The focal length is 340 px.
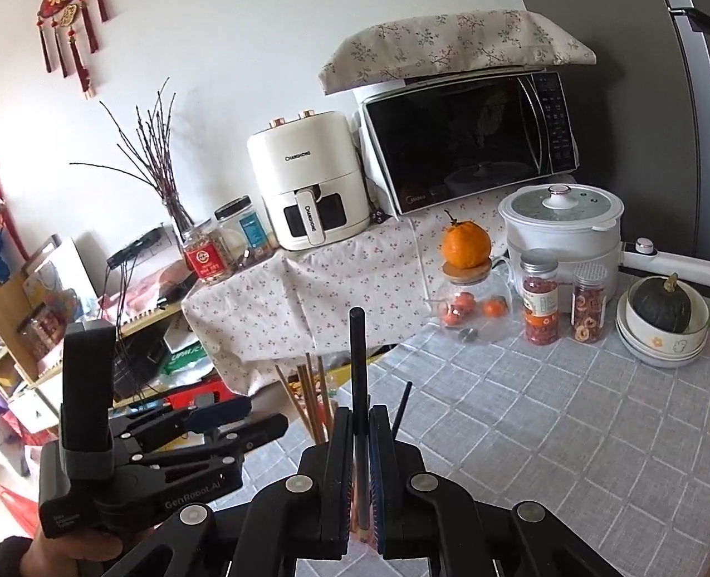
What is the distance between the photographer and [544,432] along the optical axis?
0.36 meters

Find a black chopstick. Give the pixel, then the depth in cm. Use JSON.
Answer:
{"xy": [358, 372], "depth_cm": 11.6}

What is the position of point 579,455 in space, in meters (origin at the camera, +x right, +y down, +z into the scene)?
(0.274, 0.193, 0.313)

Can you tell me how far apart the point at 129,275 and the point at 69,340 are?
100.1cm

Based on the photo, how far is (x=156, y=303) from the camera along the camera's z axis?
803 mm

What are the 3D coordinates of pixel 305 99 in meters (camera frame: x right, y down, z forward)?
(-0.140, -0.539, 0.863)

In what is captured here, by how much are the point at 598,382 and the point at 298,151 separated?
680 millimetres

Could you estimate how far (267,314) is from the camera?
0.80 metres

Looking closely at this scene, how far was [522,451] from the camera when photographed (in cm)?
35.2

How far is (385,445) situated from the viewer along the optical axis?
9.1 centimetres

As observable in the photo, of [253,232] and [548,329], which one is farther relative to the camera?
[253,232]

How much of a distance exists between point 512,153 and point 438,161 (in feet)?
0.58

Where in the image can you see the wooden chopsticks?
(312, 400)

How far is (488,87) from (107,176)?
110.2 cm

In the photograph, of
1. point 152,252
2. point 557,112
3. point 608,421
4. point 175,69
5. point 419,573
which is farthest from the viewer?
point 152,252

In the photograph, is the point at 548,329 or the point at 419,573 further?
the point at 548,329

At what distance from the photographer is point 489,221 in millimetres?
742

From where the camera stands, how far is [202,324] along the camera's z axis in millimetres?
801

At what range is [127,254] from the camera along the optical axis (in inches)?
37.32
